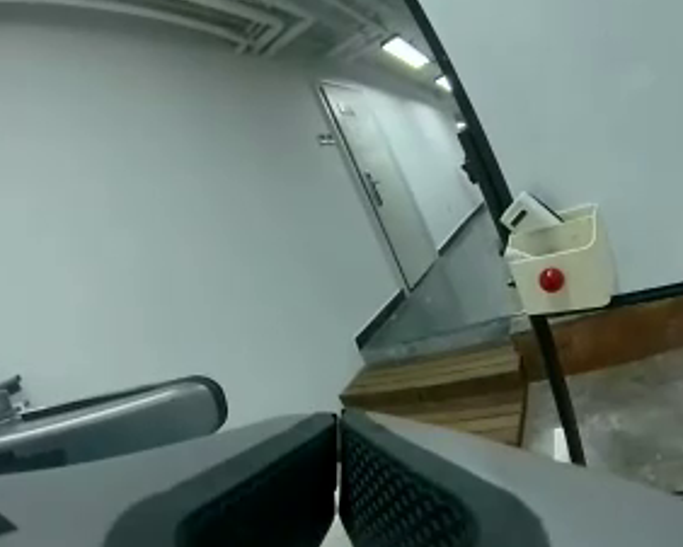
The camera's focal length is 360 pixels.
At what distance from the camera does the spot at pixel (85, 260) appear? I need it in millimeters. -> Roughly 1317 millimeters.
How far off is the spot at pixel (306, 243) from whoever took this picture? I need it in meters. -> 2.364 meters or so.
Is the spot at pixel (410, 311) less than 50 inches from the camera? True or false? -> false
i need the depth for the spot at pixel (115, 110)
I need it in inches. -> Around 60.2 inches.
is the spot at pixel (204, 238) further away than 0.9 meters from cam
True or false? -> true
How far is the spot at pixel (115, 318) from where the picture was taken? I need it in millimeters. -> Around 1363 millimeters.
